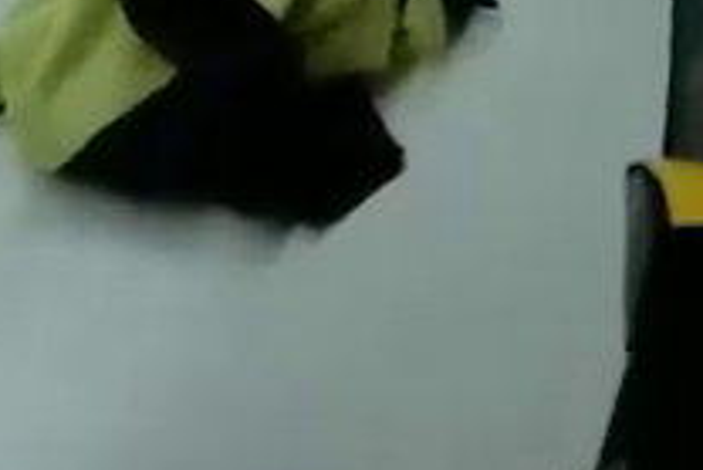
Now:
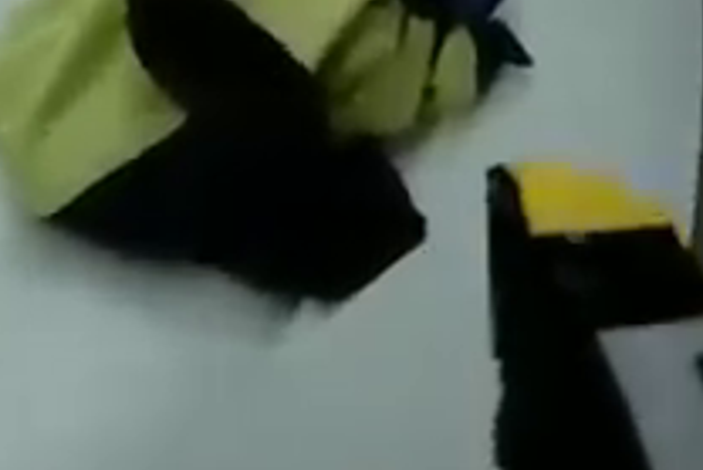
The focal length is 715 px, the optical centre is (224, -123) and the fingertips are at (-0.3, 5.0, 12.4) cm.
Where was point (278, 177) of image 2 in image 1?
[261, 118]
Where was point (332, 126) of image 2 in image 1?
[307, 70]
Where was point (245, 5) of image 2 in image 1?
out of view
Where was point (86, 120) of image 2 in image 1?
[86, 83]
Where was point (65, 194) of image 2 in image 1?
[70, 150]
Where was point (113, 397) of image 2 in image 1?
[123, 327]
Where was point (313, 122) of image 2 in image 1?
[290, 67]
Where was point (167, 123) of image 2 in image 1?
[158, 79]
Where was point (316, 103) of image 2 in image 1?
[291, 50]
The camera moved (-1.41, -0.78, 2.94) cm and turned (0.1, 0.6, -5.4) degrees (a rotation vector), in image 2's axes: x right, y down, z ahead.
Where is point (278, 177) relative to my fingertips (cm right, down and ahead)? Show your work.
In image 1: (261, 118)
Lens distortion: too large to triangulate
Depth by eye ~ 19.9 cm
Right of the camera ~ 1.6 cm
Down from the camera ~ 8.9 cm
From the fingertips = (right, down, depth) - fingertips = (1.6, 8.9, 19.9) - (-0.3, 5.0, 12.4) = (1.9, 3.9, 7.5) cm
If I closed now, would that point be between the fingertips? no
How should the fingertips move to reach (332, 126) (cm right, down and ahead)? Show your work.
In image 1: (307, 70)
Lens distortion: too large to triangulate
Depth by eye ~ 21.3 cm
Right of the camera ~ 3.4 cm
Down from the camera ~ 7.8 cm
From the fingertips = (right, down, depth) - fingertips = (3.4, 7.8, 21.3) - (-0.3, 5.0, 12.4) = (3.7, 2.8, 8.9) cm
If I closed now, would that point be between the fingertips? no
